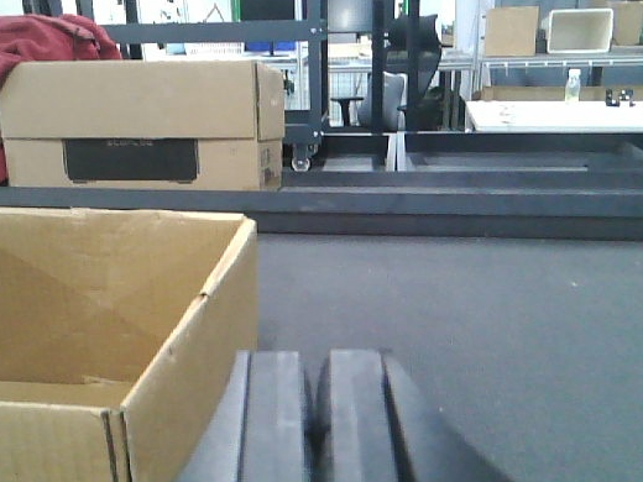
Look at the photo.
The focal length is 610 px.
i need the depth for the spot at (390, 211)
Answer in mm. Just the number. 1042
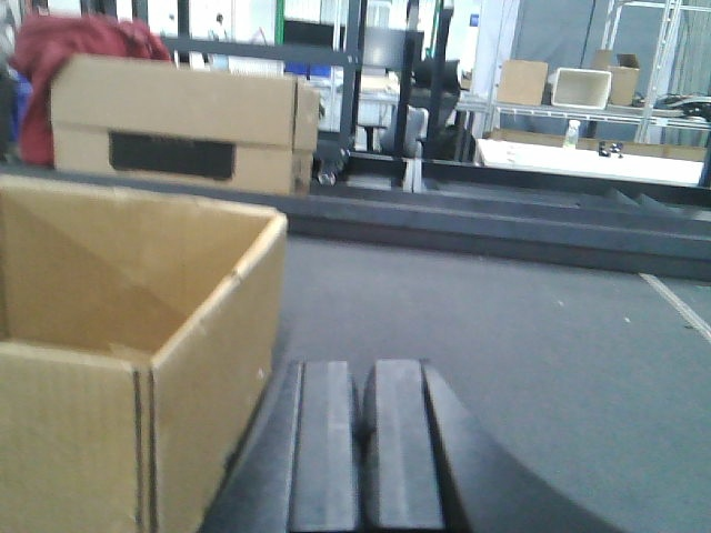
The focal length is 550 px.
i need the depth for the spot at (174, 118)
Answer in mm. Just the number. 1063
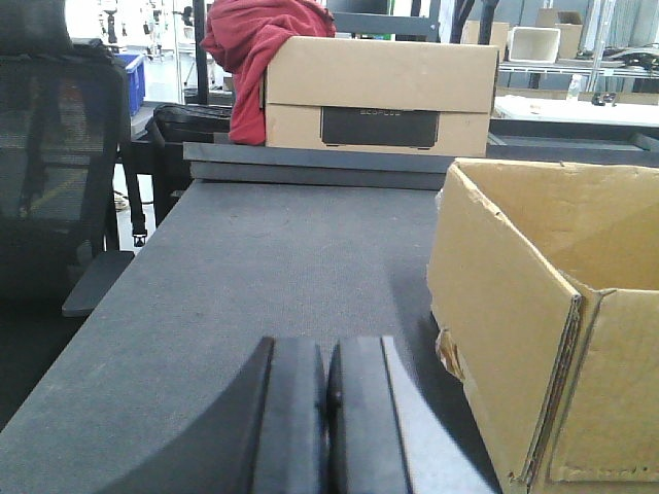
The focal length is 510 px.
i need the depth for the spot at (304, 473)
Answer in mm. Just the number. 66
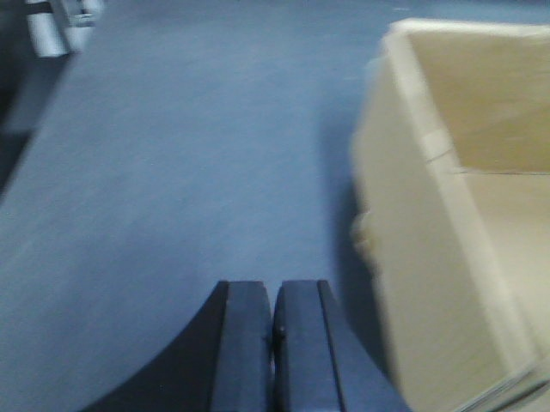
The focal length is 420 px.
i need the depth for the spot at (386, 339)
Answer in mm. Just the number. 401
